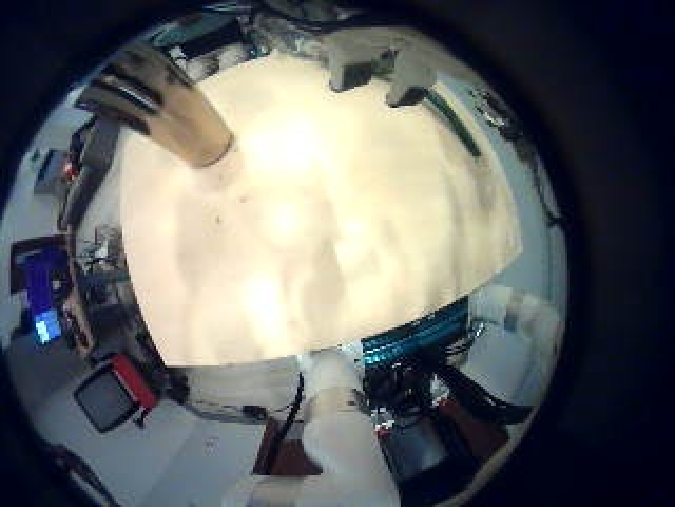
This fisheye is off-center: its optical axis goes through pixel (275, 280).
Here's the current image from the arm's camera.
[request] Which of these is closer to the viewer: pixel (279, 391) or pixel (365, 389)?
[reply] Pixel (365, 389).
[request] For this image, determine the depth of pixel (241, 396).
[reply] 46.1 inches.
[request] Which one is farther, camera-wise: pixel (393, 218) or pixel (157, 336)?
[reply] Pixel (157, 336).
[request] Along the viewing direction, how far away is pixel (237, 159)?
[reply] 9.2 inches.
